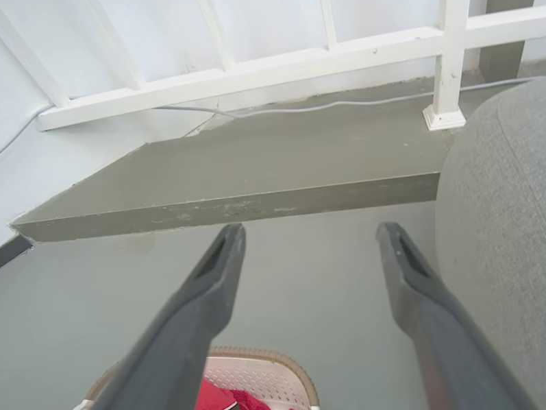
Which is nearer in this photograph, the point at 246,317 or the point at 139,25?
the point at 246,317

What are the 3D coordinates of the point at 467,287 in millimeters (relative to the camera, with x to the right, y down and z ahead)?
(167, 71, 274)

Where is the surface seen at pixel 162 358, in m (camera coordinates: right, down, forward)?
(-0.021, 0.030, 0.067)

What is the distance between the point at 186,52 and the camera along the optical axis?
0.871 metres

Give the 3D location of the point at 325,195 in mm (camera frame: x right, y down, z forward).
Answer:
(103, -19, 639)

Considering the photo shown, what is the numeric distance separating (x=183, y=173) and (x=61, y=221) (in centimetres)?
30.6

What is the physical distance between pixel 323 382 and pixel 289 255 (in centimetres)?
22.9

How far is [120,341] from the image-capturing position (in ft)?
2.000

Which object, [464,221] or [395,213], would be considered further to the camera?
[395,213]

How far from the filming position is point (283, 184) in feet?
2.160

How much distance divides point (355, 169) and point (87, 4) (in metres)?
0.553

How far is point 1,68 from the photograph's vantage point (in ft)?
2.255

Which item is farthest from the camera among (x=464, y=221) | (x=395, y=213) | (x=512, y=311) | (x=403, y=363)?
(x=395, y=213)

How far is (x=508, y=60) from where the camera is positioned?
690 mm

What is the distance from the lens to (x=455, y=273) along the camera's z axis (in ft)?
1.009

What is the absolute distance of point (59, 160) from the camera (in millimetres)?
835

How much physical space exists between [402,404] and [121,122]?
33.33 inches

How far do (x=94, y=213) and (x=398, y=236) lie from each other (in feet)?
2.628

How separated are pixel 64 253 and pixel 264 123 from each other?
568 millimetres

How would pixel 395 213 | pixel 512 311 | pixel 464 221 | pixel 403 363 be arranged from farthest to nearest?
1. pixel 395 213
2. pixel 403 363
3. pixel 464 221
4. pixel 512 311

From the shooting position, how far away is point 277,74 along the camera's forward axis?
61.2 centimetres

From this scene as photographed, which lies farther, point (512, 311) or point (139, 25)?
point (139, 25)

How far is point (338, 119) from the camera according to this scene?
75.8 centimetres
